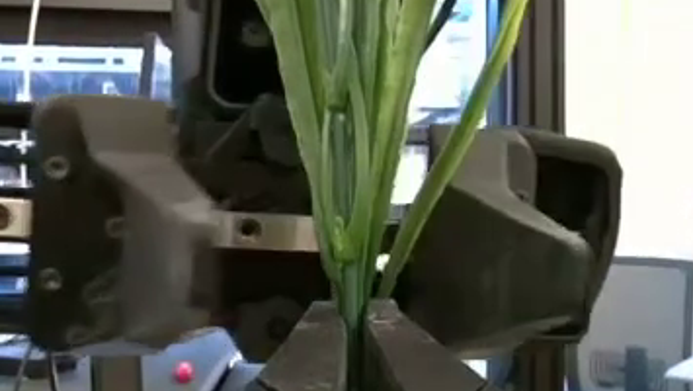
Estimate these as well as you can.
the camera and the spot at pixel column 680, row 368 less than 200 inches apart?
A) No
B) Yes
B
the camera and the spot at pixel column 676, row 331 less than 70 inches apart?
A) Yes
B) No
B
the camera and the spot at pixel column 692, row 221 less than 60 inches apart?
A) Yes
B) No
B
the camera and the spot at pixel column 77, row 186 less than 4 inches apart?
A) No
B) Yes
A
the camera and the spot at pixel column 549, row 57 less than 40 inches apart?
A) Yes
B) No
A
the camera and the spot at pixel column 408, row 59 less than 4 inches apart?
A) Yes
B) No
B
